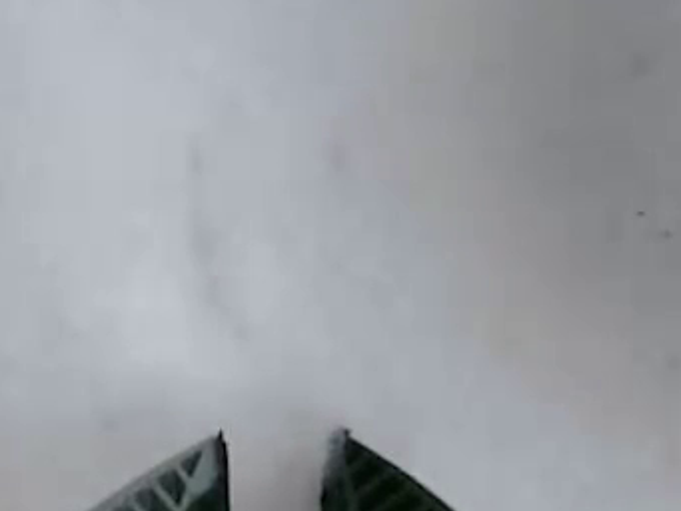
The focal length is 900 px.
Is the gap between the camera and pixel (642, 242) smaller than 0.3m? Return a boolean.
True

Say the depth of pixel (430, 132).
~12.5cm.

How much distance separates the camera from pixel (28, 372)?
~13.4cm.

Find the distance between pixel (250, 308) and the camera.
~12.9cm.

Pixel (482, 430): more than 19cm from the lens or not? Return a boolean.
False

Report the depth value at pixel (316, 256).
~12.7cm.

